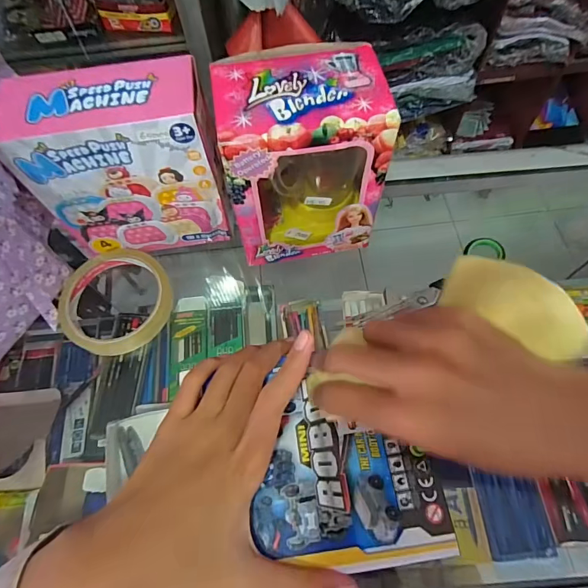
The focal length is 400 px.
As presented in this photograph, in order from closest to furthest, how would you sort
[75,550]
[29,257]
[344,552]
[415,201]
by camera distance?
1. [75,550]
2. [344,552]
3. [29,257]
4. [415,201]

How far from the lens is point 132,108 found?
245mm

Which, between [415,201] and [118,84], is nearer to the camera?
[118,84]

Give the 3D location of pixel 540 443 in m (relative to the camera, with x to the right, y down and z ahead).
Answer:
(0.104, 0.063, 0.172)

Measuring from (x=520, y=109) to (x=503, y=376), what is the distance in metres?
1.437

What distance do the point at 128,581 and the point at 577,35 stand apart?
1.367 meters

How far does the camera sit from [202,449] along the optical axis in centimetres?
22.0

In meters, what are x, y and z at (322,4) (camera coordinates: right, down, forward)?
(0.074, -0.754, 1.011)

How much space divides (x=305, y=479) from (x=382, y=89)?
0.236 m

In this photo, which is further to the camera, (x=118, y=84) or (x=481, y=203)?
(x=481, y=203)

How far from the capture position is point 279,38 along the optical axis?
0.867 m

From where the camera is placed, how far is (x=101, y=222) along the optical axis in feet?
1.048

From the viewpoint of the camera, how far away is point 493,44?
1017mm

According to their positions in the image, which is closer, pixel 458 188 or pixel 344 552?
pixel 344 552

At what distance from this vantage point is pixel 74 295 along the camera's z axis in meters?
0.340

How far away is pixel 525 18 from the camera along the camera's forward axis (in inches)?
38.18

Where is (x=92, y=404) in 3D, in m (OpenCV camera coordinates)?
(-0.250, 0.136, 0.498)

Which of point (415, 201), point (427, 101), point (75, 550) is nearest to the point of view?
point (75, 550)

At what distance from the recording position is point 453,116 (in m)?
1.225

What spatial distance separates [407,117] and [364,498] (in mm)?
1115

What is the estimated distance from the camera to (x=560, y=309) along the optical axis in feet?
0.725

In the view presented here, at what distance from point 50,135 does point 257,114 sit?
0.130 meters

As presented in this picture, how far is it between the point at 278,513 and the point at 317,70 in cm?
26.6
